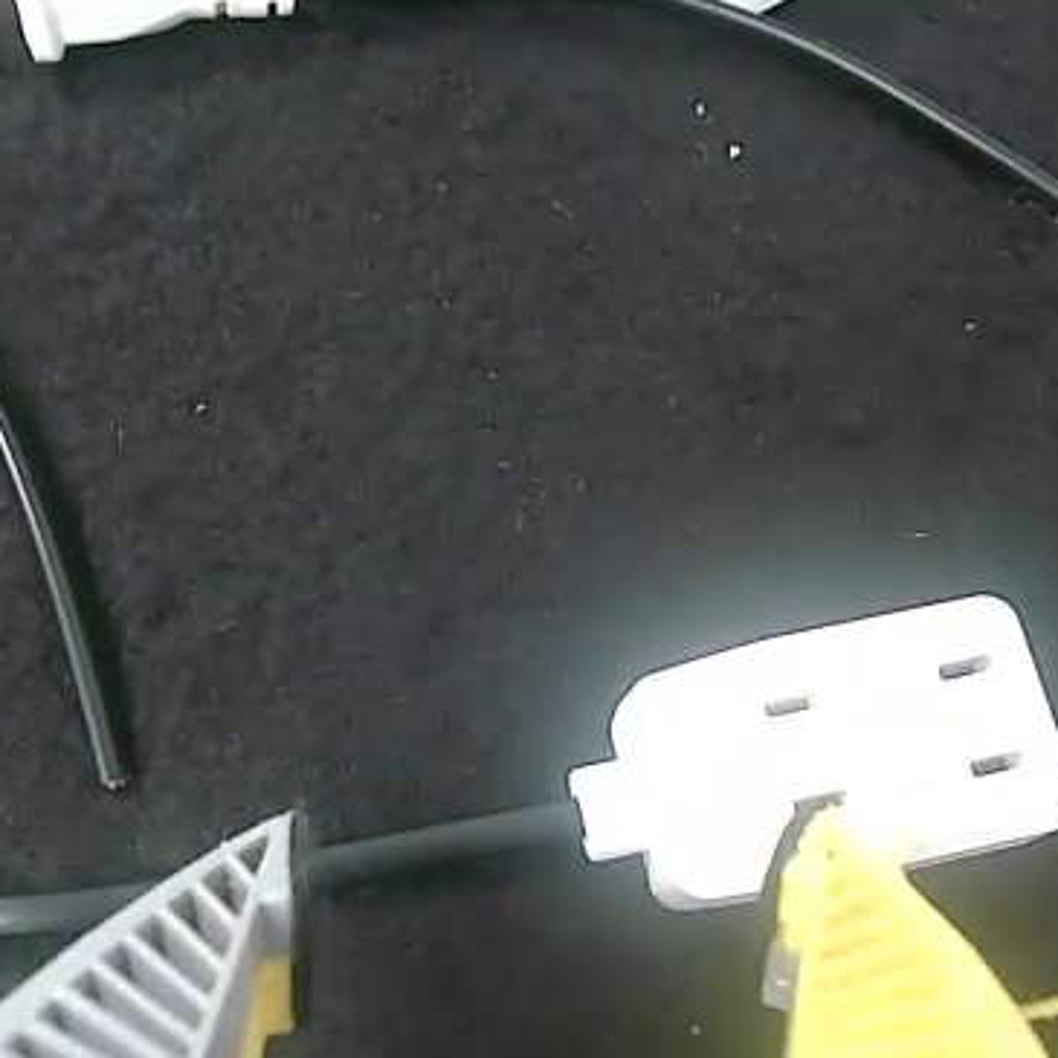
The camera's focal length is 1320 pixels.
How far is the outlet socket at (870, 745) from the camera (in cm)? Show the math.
True size ≈ 5.6 cm
Edges: (579, 806), (1050, 708)
Size in pixels = √((1050 - 579)² + (806 - 708)²) = 481 px
Depth = focal length · true size / size in pixels = 1320 · 5.6 / 481 = 15.4 cm
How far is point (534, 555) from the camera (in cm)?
17.7
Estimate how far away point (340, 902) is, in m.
0.160
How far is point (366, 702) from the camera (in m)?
0.168
